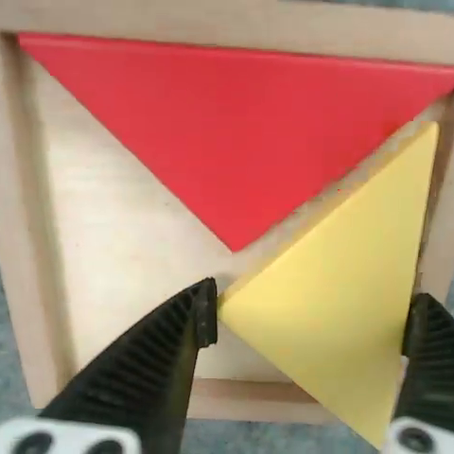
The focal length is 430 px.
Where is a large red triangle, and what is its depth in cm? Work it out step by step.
Pixel: (237, 123)
Edge pixels: (227, 245), (243, 49)
Size in the image = sqrt((243 - 227)^2 + (245 - 49)^2) = 197 px
True size ≈ 5.1 cm
Depth = focal length * true size / size in the image = 430 * 5.1 / 197 = 11.1 cm
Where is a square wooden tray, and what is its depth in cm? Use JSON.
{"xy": [0, 236], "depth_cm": 11.6}
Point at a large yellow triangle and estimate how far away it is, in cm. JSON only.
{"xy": [341, 284], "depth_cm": 11.9}
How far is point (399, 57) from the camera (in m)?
0.103
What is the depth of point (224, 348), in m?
0.147
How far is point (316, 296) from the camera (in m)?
0.120
